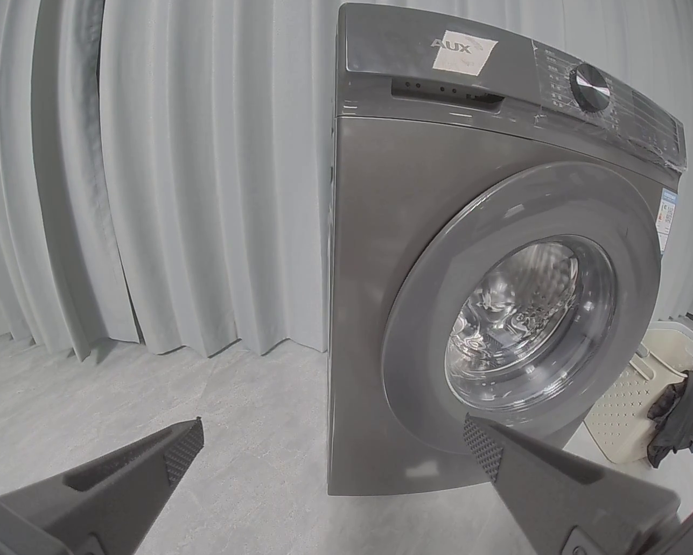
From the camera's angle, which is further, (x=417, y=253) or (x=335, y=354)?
(x=335, y=354)

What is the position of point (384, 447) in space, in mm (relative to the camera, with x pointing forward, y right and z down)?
(445, 70, 297)

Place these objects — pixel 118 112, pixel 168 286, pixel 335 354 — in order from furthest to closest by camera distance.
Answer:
pixel 168 286
pixel 118 112
pixel 335 354

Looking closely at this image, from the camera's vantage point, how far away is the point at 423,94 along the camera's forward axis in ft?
0.80

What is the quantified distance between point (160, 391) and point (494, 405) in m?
0.93

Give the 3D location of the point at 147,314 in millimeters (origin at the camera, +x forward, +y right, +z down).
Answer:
(844, -698, 131)

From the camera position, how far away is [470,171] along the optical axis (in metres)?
0.28

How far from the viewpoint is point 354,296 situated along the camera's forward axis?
327 mm

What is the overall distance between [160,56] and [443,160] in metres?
0.84

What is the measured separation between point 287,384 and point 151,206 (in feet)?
2.38

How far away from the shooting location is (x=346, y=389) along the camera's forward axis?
0.38 metres

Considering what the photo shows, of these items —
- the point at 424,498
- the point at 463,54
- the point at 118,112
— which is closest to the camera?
the point at 463,54

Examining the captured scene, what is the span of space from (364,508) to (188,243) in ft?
2.78

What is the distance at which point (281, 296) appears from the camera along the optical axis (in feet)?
3.11

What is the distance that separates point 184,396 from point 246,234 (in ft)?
1.81

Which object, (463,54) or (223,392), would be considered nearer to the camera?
(463,54)

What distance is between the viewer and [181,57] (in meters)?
0.58

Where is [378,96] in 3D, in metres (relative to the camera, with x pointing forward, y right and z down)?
(0.243, 0.033, -0.174)

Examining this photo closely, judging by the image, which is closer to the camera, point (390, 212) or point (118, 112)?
point (390, 212)

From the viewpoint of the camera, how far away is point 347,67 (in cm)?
22.1

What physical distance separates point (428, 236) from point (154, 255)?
2.894 ft

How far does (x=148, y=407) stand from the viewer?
691 millimetres

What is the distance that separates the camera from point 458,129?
0.840ft
